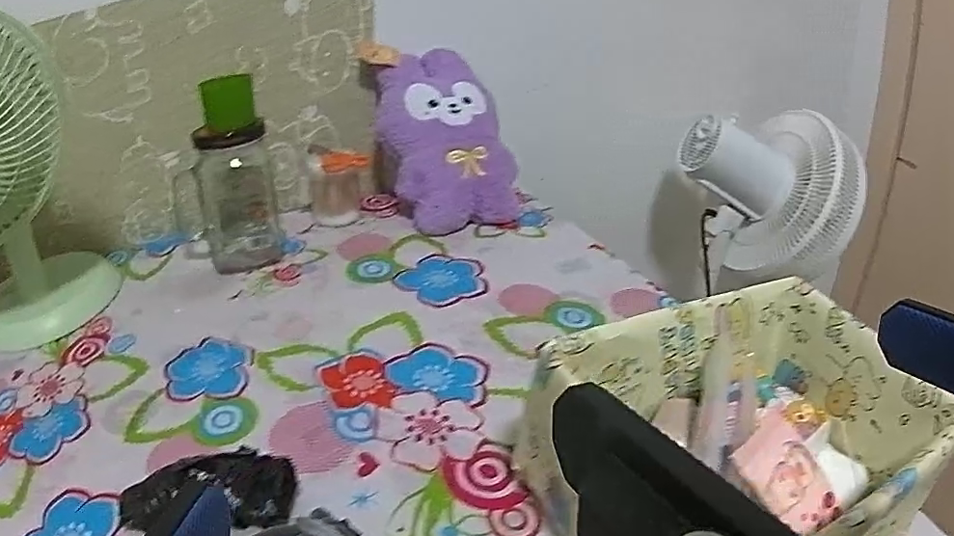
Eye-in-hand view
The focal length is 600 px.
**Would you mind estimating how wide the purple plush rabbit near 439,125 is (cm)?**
12.0

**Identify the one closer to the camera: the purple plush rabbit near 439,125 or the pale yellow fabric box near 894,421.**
pale yellow fabric box

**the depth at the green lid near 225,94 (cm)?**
48.0

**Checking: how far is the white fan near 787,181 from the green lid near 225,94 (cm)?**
71.7

